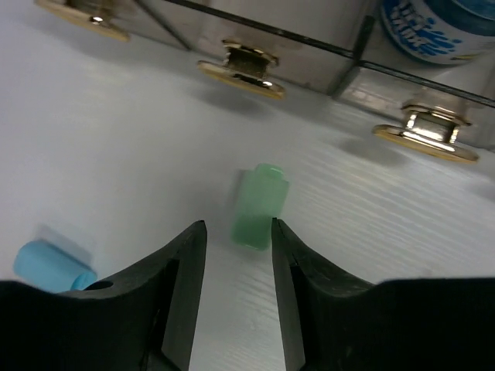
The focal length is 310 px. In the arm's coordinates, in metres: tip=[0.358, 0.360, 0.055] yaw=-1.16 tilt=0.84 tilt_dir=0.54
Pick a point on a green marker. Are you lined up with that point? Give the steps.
Green marker: at (264, 189)
Going straight down, the gripper lands at: (241, 224)
Gap right in the picture ≈ 0.012 m
Gap up in the picture ≈ 0.018 m
Picture right, in the arm's axes = (cos(yaw), sin(yaw)) = (cos(-1.16), sin(-1.16)) = (0.399, -0.917)
Picture up, in the arm's axes = (-sin(yaw), cos(yaw)) = (0.917, 0.399)
Move = gap right × picture right + gap up × picture up = 0.012 × (0.399, -0.917) + 0.018 × (0.917, 0.399) = (0.021, -0.004) m
New position = tip + move = (0.358, 0.360) + (0.021, -0.004) = (0.379, 0.356) m
Length of the move = √(0.021² + (-0.004)²) = 0.021 m
Lined up (within 0.02 m)? 0.021 ≥ 0.02, so no
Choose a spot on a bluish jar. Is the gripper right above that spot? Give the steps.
Bluish jar: at (437, 31)
Going straight down, the gripper lands at: (241, 224)
Gap right in the picture ≈ 0.081 m
Gap up in the picture ≈ 0.078 m
Picture right, in the arm's axes = (cos(yaw), sin(yaw)) = (cos(-1.16), sin(-1.16)) = (0.399, -0.917)
Picture up, in the arm's axes = (-sin(yaw), cos(yaw)) = (0.917, 0.399)
Move = gap right × picture right + gap up × picture up = 0.081 × (0.399, -0.917) + 0.078 × (0.917, 0.399) = (0.104, -0.043) m
New position = tip + move = (0.358, 0.360) + (0.104, -0.043) = (0.462, 0.317) m
Length of the move = √(0.104² + (-0.043)²) = 0.113 m
Lined up (within 0.02 m)? 0.113 ≥ 0.02, so no
